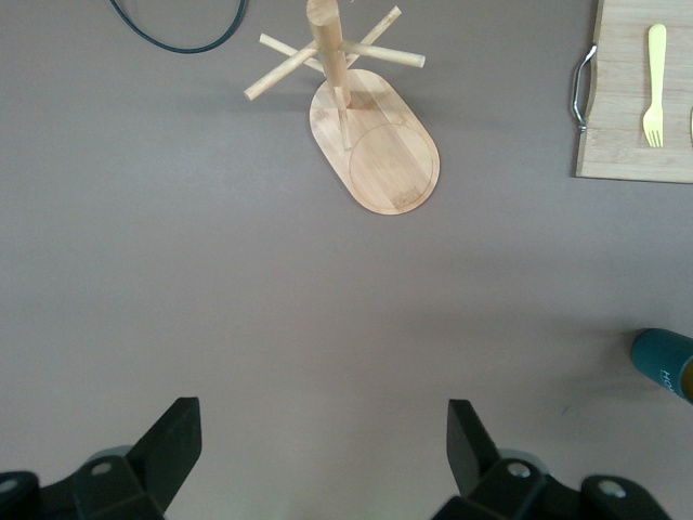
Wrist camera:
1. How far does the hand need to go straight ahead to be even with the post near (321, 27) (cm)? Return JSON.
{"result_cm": 18.5}
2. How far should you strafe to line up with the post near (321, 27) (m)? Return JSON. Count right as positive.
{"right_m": -0.013}
